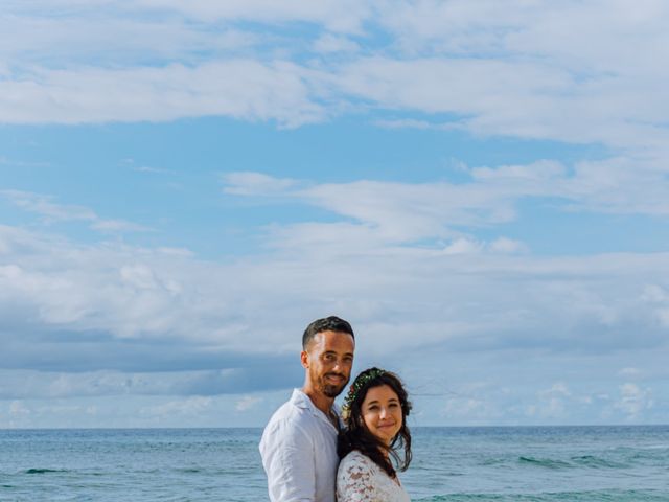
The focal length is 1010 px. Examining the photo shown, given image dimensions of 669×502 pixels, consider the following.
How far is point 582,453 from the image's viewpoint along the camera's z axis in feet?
131

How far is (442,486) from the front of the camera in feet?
75.7

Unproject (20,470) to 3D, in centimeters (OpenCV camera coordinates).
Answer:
(-1022, 713, 3284)

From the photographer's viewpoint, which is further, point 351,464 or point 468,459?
point 468,459

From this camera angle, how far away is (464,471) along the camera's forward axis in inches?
1128

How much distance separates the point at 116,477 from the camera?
28.1 metres

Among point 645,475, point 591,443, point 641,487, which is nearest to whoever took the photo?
point 641,487

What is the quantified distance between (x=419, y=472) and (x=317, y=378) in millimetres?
24065

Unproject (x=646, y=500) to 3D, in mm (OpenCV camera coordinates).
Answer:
(5966, 4767, 19297)

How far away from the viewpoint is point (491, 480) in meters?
25.2

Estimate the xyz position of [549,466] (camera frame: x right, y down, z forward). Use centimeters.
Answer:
(640, 643, 3006)

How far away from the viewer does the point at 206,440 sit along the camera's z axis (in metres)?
61.7

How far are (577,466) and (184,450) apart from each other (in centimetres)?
2036

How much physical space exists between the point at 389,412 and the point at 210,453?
37.4 metres

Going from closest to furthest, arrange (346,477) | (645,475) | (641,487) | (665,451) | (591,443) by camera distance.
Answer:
1. (346,477)
2. (641,487)
3. (645,475)
4. (665,451)
5. (591,443)

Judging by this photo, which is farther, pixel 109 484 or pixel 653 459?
pixel 653 459

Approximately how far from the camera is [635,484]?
76.3 ft

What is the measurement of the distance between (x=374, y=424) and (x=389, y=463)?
0.19 m

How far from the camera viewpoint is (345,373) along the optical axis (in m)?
4.49

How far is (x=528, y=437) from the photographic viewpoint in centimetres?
6938

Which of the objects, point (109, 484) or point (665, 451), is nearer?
point (109, 484)

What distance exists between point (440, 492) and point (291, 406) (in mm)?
18095

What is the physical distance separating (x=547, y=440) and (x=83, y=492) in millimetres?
41287
